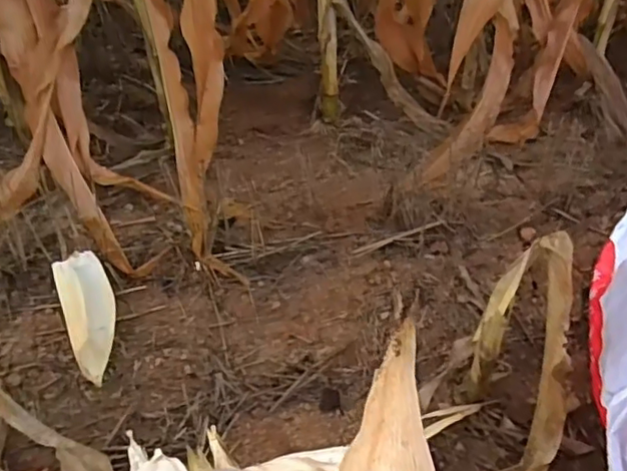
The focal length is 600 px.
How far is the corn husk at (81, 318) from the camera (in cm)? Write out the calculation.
Edge pixels: (69, 256), (101, 384)
Physical span ≈ 20.2 cm
Apparent span = √((101 − 69)² + (384 − 256)²) = 132 px
Distance from the camera = focal length × physical span / apparent span = 600 × 20.2 / 132 = 91.8 cm
